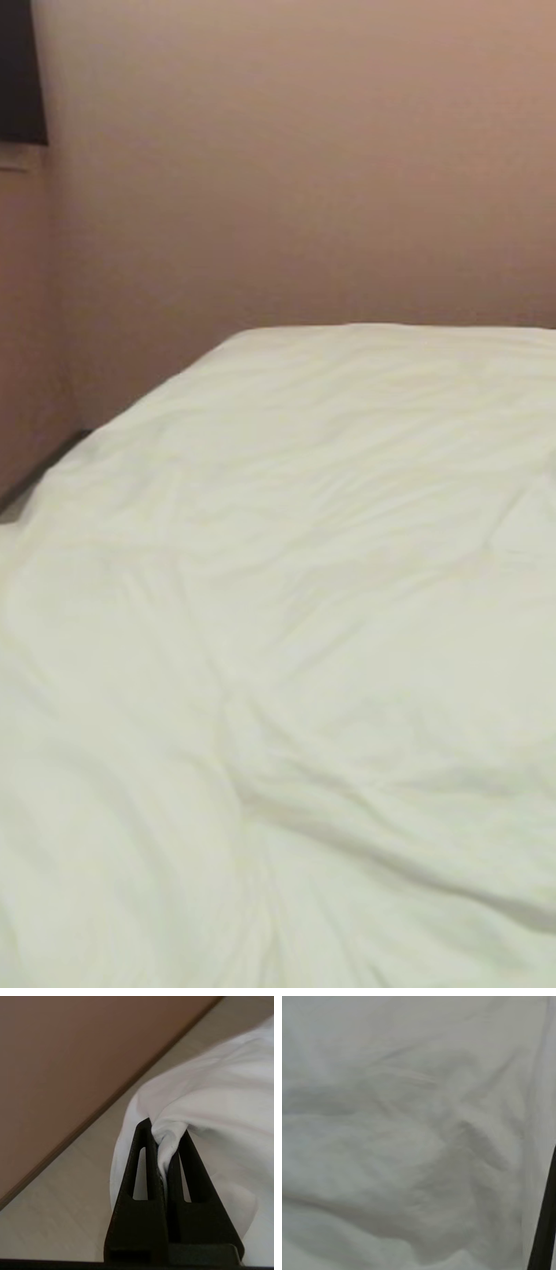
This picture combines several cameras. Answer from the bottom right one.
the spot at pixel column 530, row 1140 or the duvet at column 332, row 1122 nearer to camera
spot at pixel column 530, row 1140
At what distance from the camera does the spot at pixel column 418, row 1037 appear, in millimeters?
444
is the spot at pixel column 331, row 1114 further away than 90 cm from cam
No.
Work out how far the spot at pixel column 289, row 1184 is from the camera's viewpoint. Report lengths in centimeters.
48.1
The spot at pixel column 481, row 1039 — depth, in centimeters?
42.4
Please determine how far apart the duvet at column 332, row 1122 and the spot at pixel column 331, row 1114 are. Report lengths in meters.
0.007
